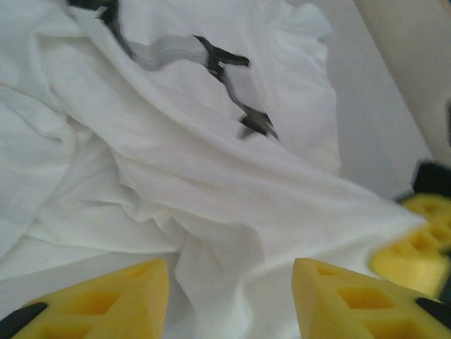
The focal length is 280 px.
Operator: what's the side-to-side gap from the fingers to the white cloth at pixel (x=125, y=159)
Robot: 8.9 centimetres to the left
Operator: Given the gripper's current pointing direction, how far ahead of the fingertips is the white cloth?
Robot: 14.9 centimetres
